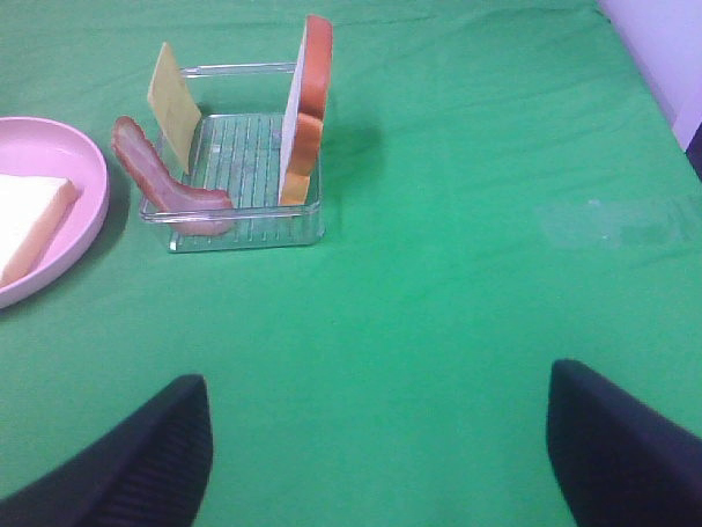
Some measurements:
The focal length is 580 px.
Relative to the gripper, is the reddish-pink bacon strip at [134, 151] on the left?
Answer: yes
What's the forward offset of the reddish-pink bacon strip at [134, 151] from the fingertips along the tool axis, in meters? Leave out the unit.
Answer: 0.323
